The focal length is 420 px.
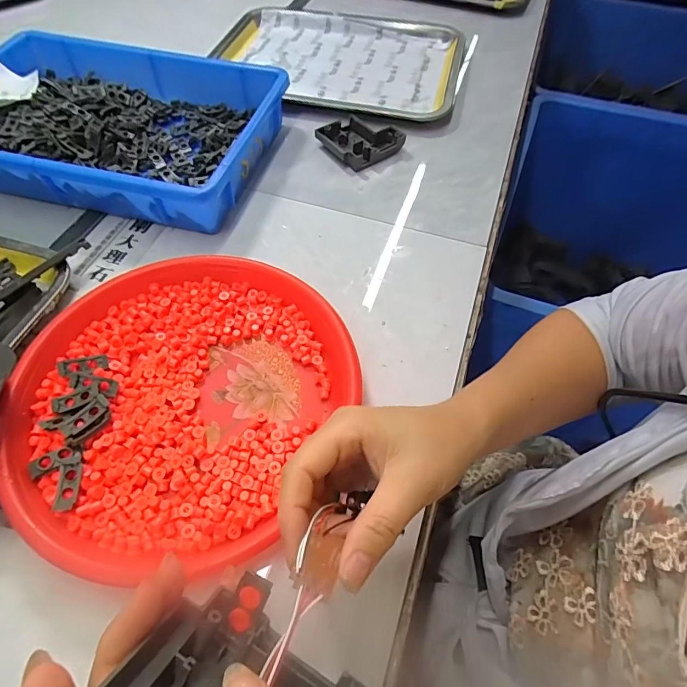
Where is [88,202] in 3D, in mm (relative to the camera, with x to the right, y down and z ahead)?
(-271, -149, 444)

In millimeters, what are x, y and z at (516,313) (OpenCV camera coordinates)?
(206, -36, 506)

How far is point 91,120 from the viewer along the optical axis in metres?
0.48

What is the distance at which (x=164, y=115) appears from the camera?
53.6 centimetres

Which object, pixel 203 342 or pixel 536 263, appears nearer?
pixel 203 342

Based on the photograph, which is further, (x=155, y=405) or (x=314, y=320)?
(x=314, y=320)

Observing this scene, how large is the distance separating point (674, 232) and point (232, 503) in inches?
40.57

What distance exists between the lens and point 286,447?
306mm

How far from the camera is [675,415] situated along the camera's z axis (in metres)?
0.22

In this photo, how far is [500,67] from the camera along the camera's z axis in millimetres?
664

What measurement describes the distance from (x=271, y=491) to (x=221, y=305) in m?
0.17

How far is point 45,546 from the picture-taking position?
247 mm

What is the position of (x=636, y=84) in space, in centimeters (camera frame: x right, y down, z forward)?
(74.5, -65.9, 109.2)

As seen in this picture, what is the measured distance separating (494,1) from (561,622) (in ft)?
3.02

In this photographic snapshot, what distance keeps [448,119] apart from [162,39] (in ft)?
2.21

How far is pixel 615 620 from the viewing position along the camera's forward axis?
0.679 ft

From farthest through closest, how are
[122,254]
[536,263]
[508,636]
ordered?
[536,263] → [122,254] → [508,636]

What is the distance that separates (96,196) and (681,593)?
0.54 meters

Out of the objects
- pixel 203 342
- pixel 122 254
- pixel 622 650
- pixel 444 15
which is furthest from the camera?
pixel 444 15

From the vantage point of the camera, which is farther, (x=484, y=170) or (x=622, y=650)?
(x=484, y=170)

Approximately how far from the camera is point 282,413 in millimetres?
326

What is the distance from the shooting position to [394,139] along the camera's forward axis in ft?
1.67

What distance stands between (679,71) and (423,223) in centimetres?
109.0
